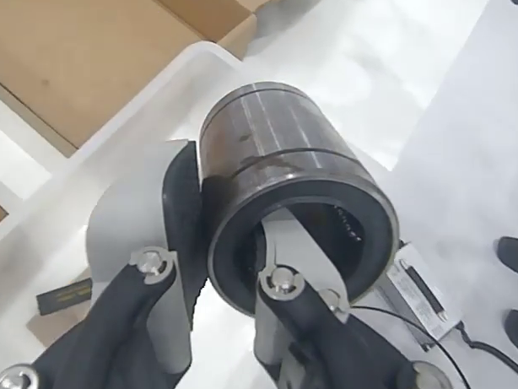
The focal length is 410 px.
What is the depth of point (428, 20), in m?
0.535
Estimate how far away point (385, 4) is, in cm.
53.1
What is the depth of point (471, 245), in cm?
124.7
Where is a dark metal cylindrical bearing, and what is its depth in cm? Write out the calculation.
Pixel: (268, 147)
Edges: (204, 202), (378, 187)
Span in the image = sqrt((378 - 204)^2 + (202 - 187)^2) = 175 px
Actual span: about 5.0 cm
Depth = focal length * actual span / span in the image = 410 * 5.0 / 175 = 11.7 cm
